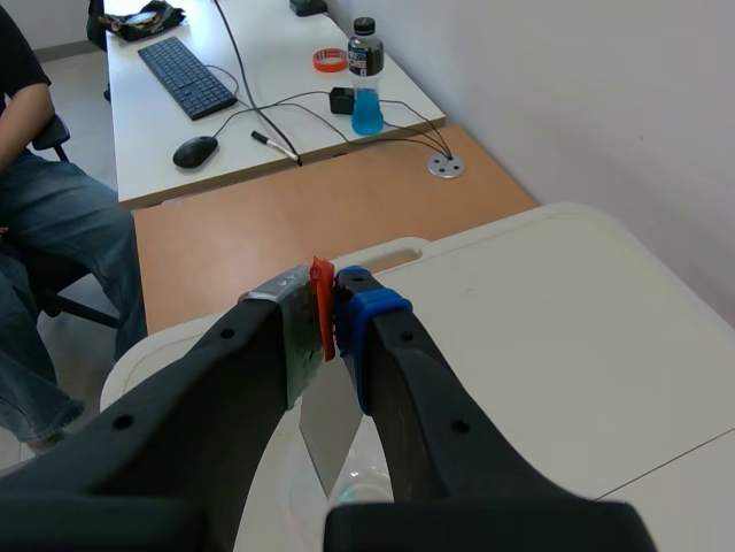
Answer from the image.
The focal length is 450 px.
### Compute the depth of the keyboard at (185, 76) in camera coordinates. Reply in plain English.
From where the picture was taken, the keyboard at (185, 76) is about 110.3cm away.

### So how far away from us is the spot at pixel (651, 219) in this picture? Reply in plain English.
In camera coordinates, the spot at pixel (651, 219) has a depth of 61.8cm.

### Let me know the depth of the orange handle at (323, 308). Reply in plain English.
The z-distance from the camera to the orange handle at (323, 308) is 12.2cm.

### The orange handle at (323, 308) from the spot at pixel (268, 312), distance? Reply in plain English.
From the orange handle at (323, 308) to the spot at pixel (268, 312) it is 2.6cm.

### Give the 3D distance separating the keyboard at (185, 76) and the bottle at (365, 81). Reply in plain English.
From the keyboard at (185, 76) to the bottle at (365, 81) it is 50.9cm.

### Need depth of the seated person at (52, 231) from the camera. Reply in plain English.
Along the camera's viewing axis, the seated person at (52, 231) is 107.5cm out.

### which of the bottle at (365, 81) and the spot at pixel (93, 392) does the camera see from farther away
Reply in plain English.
Given the bottle at (365, 81) and the spot at pixel (93, 392), the farther one from the lens is the spot at pixel (93, 392).

